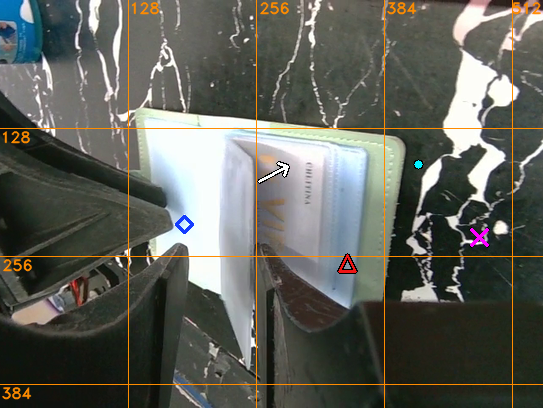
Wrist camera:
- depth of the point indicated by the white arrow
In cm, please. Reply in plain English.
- The range from the camera to the point indicated by the white arrow is 15.7 cm.
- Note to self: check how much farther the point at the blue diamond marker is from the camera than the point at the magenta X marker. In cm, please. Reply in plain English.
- Depth-wise, the point at the blue diamond marker exceeds the point at the magenta X marker by 8.1 cm.
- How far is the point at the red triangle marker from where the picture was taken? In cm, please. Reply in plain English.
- From where the picture was taken, the point at the red triangle marker is about 15.6 cm away.
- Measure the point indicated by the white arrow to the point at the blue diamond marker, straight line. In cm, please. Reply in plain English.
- Going straight from the point indicated by the white arrow to the point at the blue diamond marker covers 8.5 cm.
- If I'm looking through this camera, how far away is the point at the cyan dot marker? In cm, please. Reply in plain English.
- Along the camera's viewing axis, the point at the cyan dot marker is 13.7 cm out.
